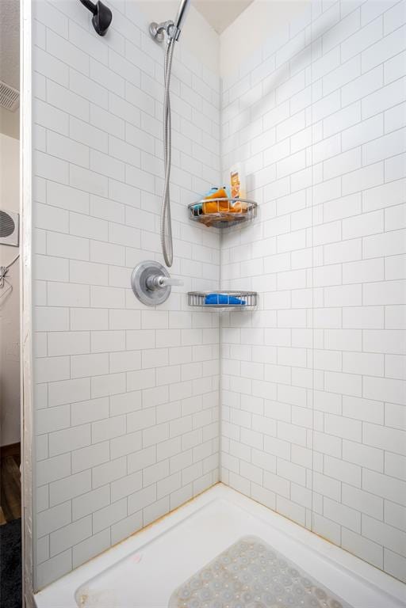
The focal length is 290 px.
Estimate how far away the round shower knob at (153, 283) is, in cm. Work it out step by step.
Edges: (134, 268), (168, 299)
Real size ≈ 18.4 cm
Size in pixels = sqrt((168 - 134)^2 + (299 - 268)^2) = 46 px
Distance = focal length * real size / size in pixels = 290 * 18.4 / 46 = 116.0 cm
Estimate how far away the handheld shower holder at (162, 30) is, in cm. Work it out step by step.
Edges: (149, 31), (180, 31)
Real size ≈ 13.0 cm
Size in pixels = 180 - 149 = 31 px
Distance = focal length * real size / size in pixels = 290 * 13.0 / 31 = 121.6 cm
